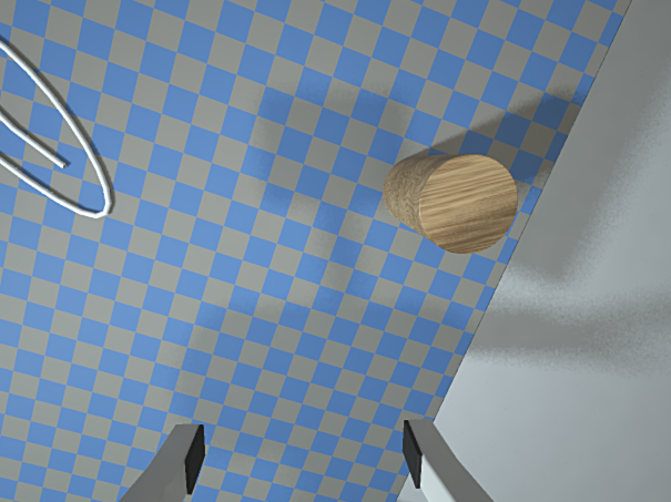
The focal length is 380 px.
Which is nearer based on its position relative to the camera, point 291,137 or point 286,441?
point 291,137

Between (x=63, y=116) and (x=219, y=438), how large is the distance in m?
0.264

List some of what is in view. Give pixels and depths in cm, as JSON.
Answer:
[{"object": "cylinder", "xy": [453, 200], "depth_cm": 18.6}]

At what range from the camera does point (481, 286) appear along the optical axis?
0.294m

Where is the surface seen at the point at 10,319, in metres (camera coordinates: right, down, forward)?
(-0.240, 0.051, 0.270)

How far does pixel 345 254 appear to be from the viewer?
27.9 cm

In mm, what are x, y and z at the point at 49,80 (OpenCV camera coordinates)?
(-185, -110, 234)

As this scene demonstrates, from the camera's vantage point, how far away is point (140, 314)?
0.277m

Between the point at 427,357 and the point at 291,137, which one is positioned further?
the point at 427,357

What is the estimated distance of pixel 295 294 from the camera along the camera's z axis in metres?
0.283

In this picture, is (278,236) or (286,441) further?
(286,441)

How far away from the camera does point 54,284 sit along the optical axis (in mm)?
266

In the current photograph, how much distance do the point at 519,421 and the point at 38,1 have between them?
62.04 inches

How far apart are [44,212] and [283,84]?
0.187 m

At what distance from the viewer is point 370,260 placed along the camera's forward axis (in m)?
0.282

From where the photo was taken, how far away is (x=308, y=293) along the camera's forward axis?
28.4 cm

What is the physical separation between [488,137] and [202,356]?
0.867 feet

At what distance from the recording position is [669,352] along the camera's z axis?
1.326 m
